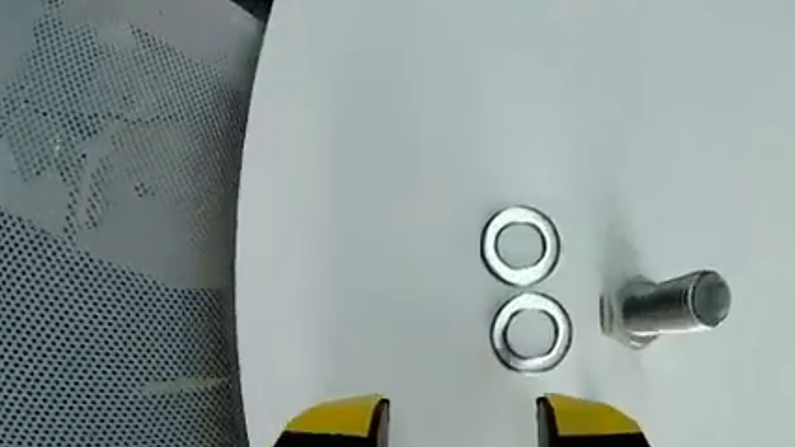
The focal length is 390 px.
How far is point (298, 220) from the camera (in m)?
0.19
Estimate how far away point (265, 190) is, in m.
0.20
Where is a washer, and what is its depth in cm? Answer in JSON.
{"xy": [518, 276], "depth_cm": 17.4}
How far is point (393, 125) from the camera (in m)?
0.20
